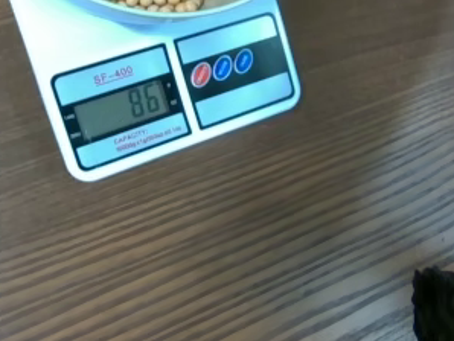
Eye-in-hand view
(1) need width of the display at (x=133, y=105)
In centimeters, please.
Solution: around 2 cm
